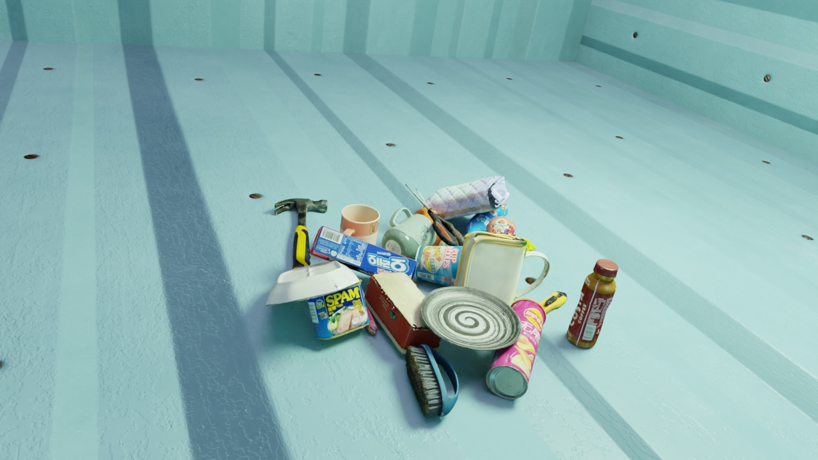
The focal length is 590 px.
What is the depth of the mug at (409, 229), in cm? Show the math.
Opposite edges: (382, 237), (437, 237)
Real size parallel to the image plane: about 12.2 cm
Apparent size = 437 - 382 = 55 px
Depth = focal length * real size / apparent size = 590 * 12.2 / 55 = 130.9 cm
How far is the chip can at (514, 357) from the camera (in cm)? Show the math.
Opposite edges: (529, 299), (503, 398)
Real size parallel to the image plane: about 18.1 cm
Apparent size = sqrt((529 - 503)^2 + (398 - 299)^2) = 102 px
Depth = focal length * real size / apparent size = 590 * 18.1 / 102 = 104.7 cm
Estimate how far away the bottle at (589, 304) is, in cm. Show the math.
Opposite edges: (608, 259), (579, 347)
Real size parallel to the image plane: about 17.3 cm
Apparent size = sqrt((608 - 579)^2 + (347 - 259)^2) = 93 px
Depth = focal length * real size / apparent size = 590 * 17.3 / 93 = 109.8 cm
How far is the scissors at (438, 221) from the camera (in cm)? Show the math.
Opposite edges: (405, 185), (462, 245)
Real size parallel to the image plane: about 18.7 cm
Apparent size = sqrt((462 - 405)^2 + (245 - 185)^2) = 83 px
Depth = focal length * real size / apparent size = 590 * 18.7 / 83 = 132.9 cm
